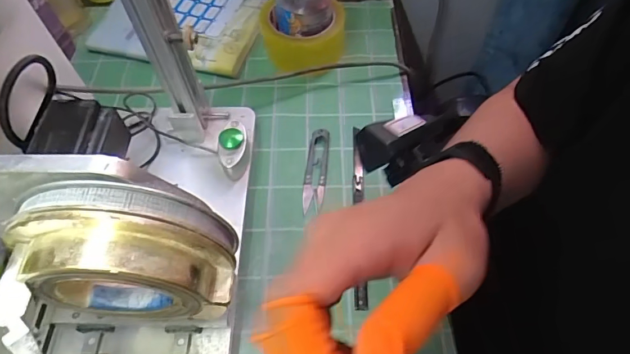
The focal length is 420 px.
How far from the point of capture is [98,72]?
536 mm

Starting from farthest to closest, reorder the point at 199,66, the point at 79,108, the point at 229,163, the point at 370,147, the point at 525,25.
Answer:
the point at 525,25 → the point at 199,66 → the point at 229,163 → the point at 79,108 → the point at 370,147

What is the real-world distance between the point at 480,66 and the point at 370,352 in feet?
2.124

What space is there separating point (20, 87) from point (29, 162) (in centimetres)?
19.6

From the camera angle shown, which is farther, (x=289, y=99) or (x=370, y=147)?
(x=289, y=99)

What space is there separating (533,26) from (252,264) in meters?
0.501

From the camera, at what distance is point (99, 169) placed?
0.204 meters

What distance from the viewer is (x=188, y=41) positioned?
345 millimetres

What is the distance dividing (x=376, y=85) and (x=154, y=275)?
0.366 m

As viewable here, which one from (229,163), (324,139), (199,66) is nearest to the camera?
(229,163)

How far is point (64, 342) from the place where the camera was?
32.9 cm

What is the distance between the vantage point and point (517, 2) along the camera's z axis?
0.608m

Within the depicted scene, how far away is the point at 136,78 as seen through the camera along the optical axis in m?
0.522

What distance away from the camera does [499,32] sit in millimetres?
660

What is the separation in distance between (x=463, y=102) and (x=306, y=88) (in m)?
0.197

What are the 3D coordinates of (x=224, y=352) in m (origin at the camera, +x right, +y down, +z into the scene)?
(-0.072, 0.139, 0.334)

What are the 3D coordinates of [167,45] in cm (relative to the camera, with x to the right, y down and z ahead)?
(-12.1, -10.8, 34.7)

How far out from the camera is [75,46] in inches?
21.63

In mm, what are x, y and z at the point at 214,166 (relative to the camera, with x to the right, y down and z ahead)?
(-102, -11, 429)

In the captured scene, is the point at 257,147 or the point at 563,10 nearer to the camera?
the point at 257,147

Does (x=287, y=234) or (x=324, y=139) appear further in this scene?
(x=324, y=139)

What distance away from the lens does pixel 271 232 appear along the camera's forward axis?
409 mm

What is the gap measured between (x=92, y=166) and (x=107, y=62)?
15.39 inches
